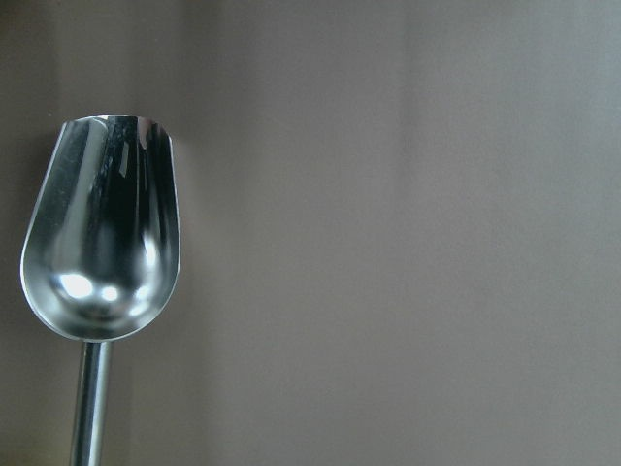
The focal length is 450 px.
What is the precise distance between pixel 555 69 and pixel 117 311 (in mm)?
342

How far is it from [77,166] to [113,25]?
97 mm

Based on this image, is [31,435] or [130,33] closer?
[130,33]

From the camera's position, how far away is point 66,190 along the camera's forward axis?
28.2 centimetres

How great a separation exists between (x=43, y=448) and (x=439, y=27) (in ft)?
1.362

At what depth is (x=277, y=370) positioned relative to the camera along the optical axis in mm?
333

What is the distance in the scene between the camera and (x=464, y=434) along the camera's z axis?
34.9cm

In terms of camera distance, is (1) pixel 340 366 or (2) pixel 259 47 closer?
(2) pixel 259 47

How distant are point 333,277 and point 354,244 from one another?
29 mm

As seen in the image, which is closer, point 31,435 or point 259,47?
point 259,47

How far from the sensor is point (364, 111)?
1.027 ft

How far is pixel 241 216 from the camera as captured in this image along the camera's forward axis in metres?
0.317

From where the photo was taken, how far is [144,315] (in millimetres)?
287

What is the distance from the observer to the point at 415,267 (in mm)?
330

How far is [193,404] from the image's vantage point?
33.3 centimetres

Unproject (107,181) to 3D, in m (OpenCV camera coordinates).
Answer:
(-0.131, -0.032, 0.288)

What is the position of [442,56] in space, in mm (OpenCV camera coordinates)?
(91, -121, 312)

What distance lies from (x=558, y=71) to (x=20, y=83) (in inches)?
14.54

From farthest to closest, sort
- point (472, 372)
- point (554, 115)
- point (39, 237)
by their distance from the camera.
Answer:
point (472, 372) → point (554, 115) → point (39, 237)

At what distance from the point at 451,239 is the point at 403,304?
0.060 metres

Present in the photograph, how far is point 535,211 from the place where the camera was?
0.330 metres

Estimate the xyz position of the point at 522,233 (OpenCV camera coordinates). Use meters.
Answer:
(0.156, 0.001, 0.331)

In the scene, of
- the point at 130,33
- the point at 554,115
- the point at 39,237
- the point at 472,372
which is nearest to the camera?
the point at 39,237
